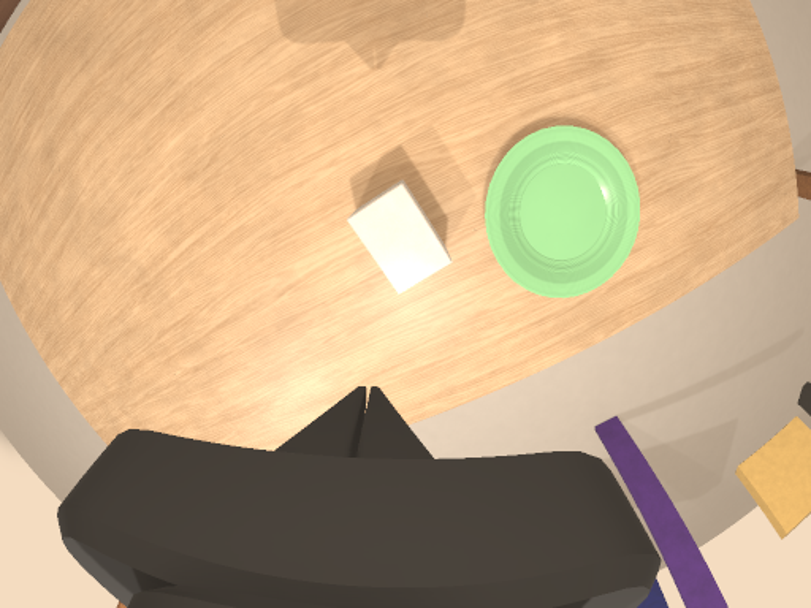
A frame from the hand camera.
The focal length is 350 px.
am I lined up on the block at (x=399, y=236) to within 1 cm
Nope
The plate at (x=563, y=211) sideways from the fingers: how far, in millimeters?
right: 172
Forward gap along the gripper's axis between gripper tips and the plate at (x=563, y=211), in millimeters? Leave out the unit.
233
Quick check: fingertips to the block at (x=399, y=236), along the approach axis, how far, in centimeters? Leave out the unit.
18.3
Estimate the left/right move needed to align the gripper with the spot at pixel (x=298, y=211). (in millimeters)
left: 90
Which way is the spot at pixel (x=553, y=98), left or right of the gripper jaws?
right
